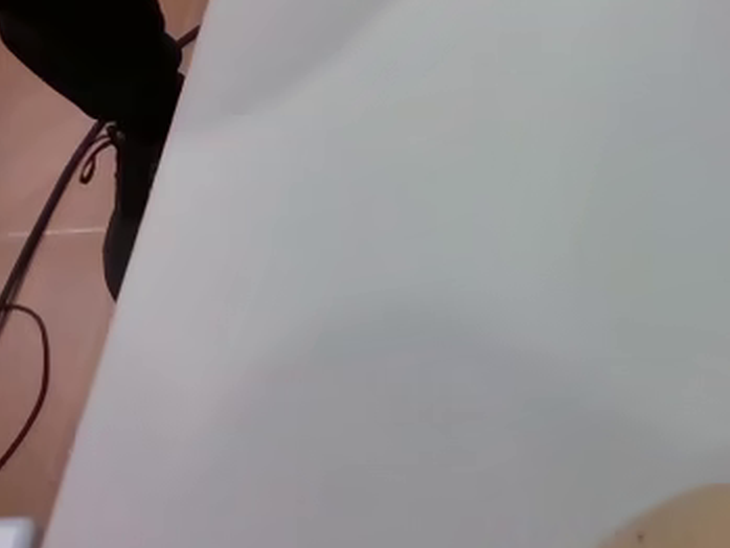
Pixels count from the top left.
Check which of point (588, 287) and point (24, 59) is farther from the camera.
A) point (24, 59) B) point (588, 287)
A) point (24, 59)

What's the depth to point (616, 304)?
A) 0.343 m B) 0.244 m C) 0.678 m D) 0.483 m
B) 0.244 m

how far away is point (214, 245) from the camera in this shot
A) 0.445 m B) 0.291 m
B) 0.291 m

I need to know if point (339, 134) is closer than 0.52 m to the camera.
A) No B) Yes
B) Yes

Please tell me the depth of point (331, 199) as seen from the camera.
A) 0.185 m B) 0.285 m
B) 0.285 m

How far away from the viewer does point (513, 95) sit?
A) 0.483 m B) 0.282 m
B) 0.282 m

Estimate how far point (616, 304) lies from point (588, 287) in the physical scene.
0.007 m.

